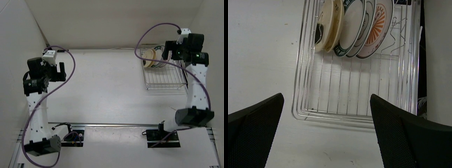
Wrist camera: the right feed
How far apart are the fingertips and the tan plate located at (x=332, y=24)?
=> 0.273 meters
